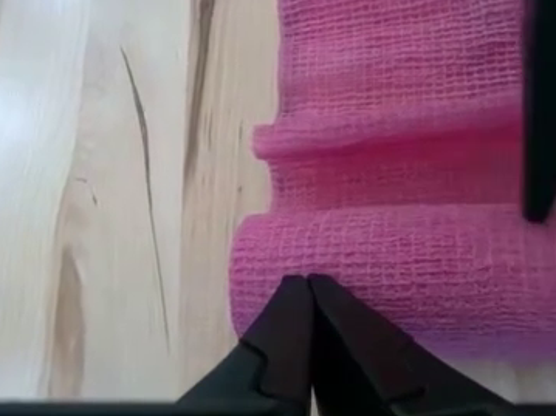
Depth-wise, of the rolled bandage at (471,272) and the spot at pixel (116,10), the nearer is the rolled bandage at (471,272).
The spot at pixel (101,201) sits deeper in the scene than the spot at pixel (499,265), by 0.057 m.
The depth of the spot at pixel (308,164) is 0.135 m.
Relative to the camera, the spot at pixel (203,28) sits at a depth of 0.165 m.
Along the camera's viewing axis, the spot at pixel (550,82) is 0.079 m out.
